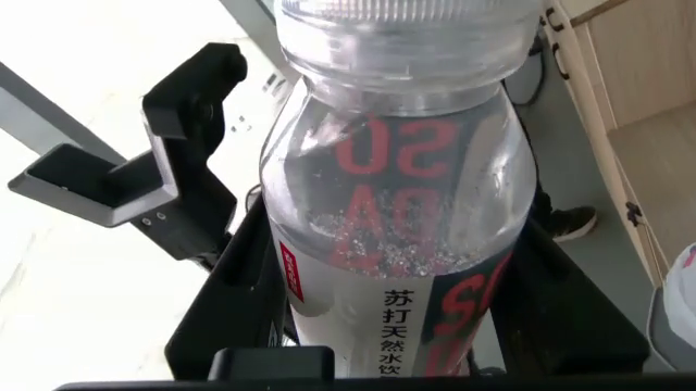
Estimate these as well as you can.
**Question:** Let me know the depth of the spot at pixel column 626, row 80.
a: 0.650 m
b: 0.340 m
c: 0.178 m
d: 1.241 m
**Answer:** a

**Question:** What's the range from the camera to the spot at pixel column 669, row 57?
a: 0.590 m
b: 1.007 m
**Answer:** a

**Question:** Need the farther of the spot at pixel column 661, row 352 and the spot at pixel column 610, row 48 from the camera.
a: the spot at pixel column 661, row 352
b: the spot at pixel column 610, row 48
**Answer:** a

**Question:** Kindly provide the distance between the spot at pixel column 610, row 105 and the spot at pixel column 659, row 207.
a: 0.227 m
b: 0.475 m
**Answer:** a

